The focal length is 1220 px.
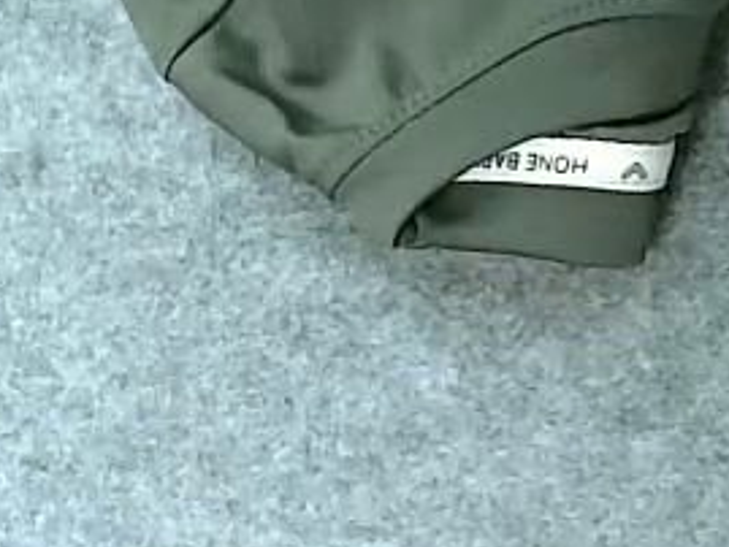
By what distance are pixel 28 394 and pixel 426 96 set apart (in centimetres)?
13.8

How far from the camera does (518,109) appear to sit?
258mm

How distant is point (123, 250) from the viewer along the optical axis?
319 mm

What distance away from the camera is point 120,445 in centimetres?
31.6

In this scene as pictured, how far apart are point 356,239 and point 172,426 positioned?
0.07m

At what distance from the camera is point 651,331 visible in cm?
27.5

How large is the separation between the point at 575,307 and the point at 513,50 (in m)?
0.06

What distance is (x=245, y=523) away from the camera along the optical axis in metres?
0.30

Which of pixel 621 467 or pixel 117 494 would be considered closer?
pixel 621 467

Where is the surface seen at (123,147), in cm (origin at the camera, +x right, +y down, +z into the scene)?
(-6.2, -3.2, 32.1)

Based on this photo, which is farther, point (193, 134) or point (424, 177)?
point (193, 134)

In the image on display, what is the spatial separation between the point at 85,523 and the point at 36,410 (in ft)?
0.11

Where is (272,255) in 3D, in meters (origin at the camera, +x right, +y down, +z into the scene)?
(-0.023, -0.004, 0.305)

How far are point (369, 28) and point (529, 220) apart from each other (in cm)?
5.6

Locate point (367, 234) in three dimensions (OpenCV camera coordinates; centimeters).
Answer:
(0.1, -0.8, 27.0)

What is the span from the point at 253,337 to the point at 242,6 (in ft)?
0.26

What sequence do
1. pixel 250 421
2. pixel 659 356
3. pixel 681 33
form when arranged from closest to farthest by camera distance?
pixel 681 33, pixel 659 356, pixel 250 421

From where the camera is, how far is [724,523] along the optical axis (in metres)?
0.27

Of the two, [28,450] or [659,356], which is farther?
[28,450]

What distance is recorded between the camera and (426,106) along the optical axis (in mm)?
267

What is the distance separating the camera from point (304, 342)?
0.30 metres

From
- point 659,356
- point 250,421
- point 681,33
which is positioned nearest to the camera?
point 681,33

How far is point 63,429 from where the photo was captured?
12.68 inches
